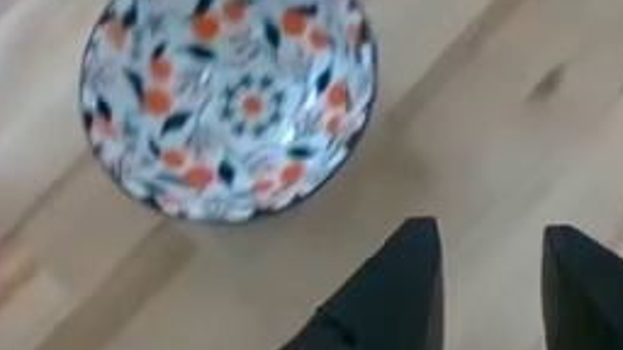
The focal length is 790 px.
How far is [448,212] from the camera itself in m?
0.36

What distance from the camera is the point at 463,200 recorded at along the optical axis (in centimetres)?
35.8

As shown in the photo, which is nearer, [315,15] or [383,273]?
[383,273]

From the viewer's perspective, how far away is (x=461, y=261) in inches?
13.87

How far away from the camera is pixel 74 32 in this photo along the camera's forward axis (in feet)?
1.31

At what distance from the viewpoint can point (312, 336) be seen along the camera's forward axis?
7.3cm

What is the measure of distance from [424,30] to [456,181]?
0.08m

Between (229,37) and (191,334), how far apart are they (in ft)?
0.44

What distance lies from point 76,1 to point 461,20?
189 mm

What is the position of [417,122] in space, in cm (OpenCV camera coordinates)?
(5.0, -2.5, 36.7)

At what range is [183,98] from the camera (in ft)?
1.22

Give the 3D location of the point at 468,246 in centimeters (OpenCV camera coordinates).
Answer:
(7.2, 3.2, 35.3)

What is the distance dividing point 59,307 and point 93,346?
24 millimetres

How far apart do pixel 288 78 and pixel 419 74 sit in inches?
2.44

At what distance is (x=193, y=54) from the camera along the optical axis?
372 millimetres

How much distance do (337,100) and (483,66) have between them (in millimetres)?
75

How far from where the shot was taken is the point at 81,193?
38.2 cm

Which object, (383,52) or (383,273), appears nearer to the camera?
(383,273)

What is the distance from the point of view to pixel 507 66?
366 mm

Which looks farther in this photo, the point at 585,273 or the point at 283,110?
the point at 283,110

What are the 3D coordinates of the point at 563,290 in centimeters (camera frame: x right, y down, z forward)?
(2.8, 1.3, 8.7)
